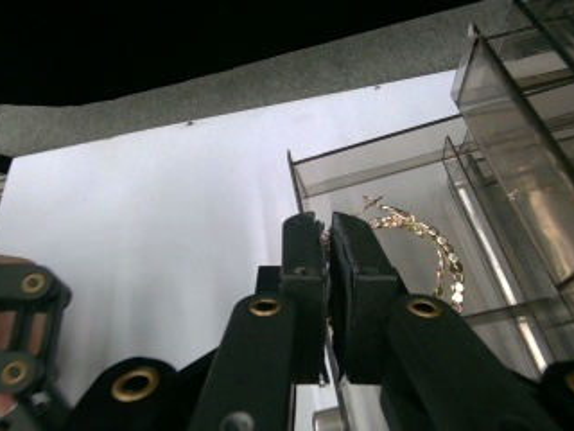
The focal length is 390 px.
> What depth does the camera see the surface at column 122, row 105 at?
125.2cm.
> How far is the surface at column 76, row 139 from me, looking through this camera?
122.1cm.
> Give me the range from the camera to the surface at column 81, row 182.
25.0cm.
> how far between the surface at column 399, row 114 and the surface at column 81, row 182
20.8cm.
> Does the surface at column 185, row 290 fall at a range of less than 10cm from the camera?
No.
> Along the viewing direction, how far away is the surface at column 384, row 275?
7.5cm.
